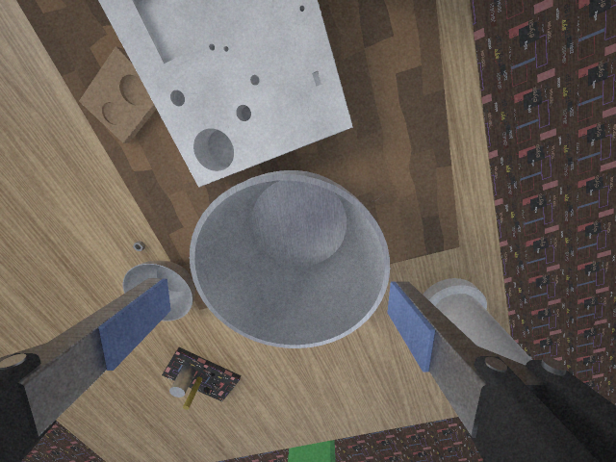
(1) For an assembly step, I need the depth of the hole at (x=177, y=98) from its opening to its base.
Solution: 13 millimetres
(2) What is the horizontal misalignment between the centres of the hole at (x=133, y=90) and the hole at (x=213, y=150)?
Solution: 116 millimetres
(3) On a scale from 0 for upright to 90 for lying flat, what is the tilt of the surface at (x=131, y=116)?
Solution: 90 deg
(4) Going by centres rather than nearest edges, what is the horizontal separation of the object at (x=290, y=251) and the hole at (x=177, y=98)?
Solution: 188 millimetres
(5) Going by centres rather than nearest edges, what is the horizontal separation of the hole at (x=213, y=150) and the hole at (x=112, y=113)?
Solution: 135 millimetres
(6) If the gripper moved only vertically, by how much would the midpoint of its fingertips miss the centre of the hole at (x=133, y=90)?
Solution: 223 millimetres
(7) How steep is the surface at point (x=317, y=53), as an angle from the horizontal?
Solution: 0 deg
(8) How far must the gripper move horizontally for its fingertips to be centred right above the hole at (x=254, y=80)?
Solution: 124 millimetres
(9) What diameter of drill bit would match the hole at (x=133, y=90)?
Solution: 30 millimetres
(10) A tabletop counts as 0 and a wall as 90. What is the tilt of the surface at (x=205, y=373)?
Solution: 2 deg
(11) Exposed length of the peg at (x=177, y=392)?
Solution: 40 millimetres
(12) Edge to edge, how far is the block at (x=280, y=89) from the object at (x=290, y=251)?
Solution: 15 millimetres
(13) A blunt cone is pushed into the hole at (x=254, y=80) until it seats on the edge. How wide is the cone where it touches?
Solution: 9 millimetres
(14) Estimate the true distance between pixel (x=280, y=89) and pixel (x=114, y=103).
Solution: 205 millimetres
